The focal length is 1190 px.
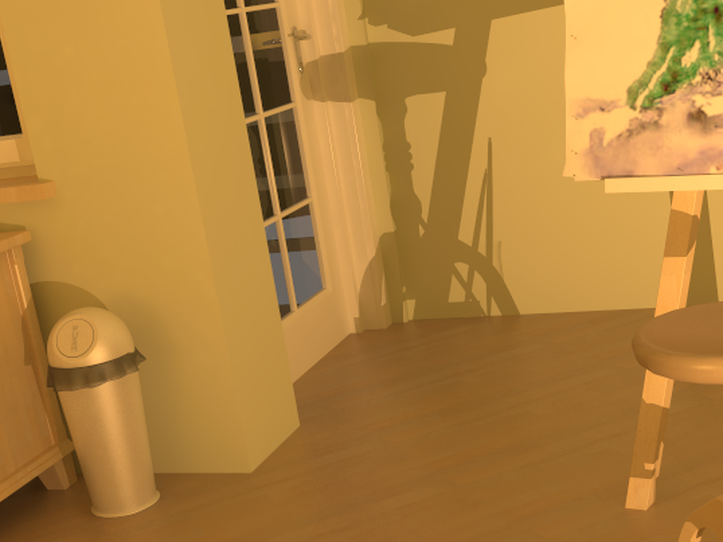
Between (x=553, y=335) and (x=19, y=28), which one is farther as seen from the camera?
(x=553, y=335)

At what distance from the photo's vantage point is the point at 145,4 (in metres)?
2.96

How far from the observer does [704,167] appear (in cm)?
242

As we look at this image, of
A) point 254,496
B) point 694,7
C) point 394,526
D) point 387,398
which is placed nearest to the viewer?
point 694,7

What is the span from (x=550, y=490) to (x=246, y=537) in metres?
0.73

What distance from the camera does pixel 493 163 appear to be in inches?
166

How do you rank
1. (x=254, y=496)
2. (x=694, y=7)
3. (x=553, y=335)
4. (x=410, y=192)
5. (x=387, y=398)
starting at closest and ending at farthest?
(x=694, y=7) → (x=254, y=496) → (x=387, y=398) → (x=553, y=335) → (x=410, y=192)

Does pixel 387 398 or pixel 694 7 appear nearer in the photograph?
pixel 694 7

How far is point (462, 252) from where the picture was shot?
4336 mm

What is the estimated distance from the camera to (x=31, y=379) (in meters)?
3.24

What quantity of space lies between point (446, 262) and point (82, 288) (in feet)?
5.09

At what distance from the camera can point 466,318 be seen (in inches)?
172

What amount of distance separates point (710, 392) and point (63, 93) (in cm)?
191

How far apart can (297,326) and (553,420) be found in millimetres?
1075

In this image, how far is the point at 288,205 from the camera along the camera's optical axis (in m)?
4.03

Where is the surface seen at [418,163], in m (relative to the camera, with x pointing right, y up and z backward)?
(0.21, 0.38, -4.31)

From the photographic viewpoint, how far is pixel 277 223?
3940mm

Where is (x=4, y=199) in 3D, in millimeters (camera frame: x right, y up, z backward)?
(-941, 186, -3193)

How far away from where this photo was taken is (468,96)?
164 inches

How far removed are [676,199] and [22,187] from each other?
1.68 meters

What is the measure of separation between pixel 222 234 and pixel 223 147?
235 mm

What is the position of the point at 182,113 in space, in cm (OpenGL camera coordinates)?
(-44, 39, -300)

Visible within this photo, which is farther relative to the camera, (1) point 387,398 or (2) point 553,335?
(2) point 553,335
